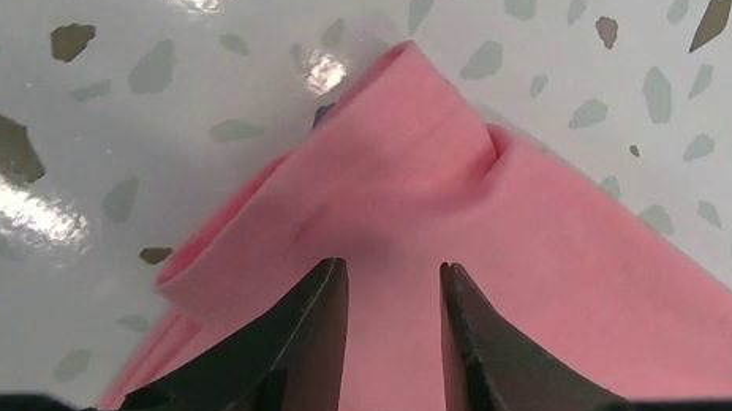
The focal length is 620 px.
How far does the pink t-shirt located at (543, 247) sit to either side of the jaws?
0.05 m right
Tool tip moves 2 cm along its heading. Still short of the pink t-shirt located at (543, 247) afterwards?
yep
